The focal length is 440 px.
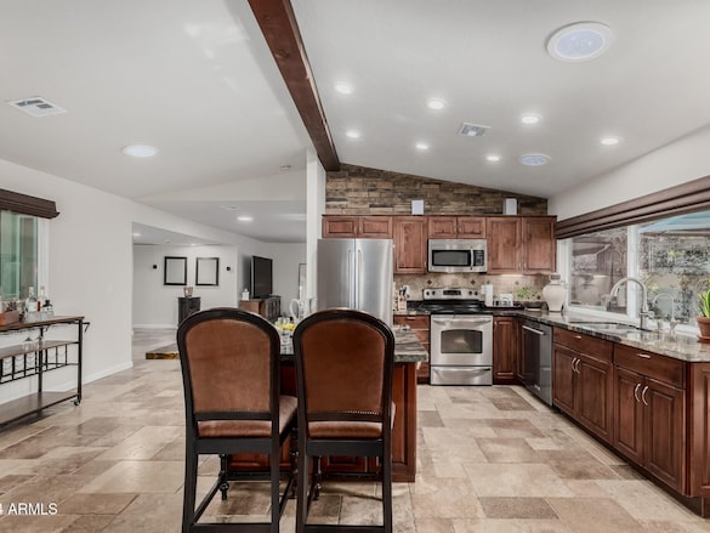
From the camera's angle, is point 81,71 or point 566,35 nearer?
point 566,35

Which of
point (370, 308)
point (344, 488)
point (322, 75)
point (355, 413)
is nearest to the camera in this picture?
point (355, 413)

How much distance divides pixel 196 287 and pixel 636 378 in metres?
9.73

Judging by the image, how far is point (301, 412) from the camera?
199 centimetres

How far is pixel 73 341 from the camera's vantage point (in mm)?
4488

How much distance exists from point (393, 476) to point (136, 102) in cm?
327

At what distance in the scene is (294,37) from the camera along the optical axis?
8.39ft

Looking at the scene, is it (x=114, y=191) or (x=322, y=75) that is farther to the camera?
(x=114, y=191)

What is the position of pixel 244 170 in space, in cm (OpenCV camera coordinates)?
(-141, -122, 566)

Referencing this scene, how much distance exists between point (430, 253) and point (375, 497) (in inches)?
142

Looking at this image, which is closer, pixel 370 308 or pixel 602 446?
pixel 602 446

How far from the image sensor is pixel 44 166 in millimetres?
4431

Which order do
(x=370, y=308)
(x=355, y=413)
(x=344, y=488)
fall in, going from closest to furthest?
(x=355, y=413) → (x=344, y=488) → (x=370, y=308)

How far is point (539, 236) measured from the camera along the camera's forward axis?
5.73m

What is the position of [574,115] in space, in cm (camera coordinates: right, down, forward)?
(165, -113, 333)

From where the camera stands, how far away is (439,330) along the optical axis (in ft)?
17.3

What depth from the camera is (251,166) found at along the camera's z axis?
554 centimetres

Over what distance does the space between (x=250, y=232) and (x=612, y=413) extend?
833 centimetres

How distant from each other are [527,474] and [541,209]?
13.1 feet

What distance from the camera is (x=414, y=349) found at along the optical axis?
261 cm

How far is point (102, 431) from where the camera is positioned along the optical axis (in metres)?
3.61

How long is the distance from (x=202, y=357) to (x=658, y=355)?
251 cm

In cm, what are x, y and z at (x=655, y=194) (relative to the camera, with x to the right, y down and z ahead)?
(246, -59, 362)
